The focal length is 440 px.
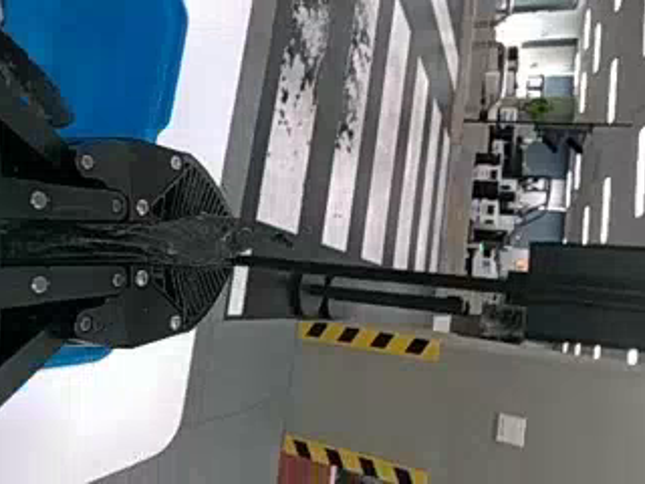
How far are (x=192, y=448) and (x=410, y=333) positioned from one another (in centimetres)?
122.9

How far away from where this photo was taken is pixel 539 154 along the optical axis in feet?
35.030

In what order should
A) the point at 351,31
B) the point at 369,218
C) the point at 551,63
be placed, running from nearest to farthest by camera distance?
the point at 351,31 → the point at 369,218 → the point at 551,63

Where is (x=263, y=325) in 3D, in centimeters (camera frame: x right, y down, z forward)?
(-28.0, 40.3, 214.5)

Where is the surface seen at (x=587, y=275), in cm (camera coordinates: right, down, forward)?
(85.0, 10.7, 132.2)

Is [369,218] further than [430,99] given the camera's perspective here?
No

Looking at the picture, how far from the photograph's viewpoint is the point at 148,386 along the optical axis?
0.511 m

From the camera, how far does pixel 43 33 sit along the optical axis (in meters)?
0.375

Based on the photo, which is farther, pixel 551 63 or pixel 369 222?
pixel 551 63

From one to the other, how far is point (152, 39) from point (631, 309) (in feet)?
4.750

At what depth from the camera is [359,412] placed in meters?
2.251

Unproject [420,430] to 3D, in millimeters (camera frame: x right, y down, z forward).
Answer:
(483, 930, 2117)

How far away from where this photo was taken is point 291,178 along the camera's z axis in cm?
229.3

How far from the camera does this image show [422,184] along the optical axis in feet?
16.715

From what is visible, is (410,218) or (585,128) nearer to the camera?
(410,218)

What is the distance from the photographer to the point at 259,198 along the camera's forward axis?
6.687ft

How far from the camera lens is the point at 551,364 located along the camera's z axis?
6.407ft

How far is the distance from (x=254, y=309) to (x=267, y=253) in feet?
0.899

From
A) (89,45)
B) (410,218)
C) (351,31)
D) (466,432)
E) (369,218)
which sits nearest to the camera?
(89,45)

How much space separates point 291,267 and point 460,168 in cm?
614.8

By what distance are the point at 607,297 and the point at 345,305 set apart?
6.638ft

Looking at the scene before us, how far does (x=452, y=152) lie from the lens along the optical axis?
6.769 meters

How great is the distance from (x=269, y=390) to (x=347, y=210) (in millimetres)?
1327
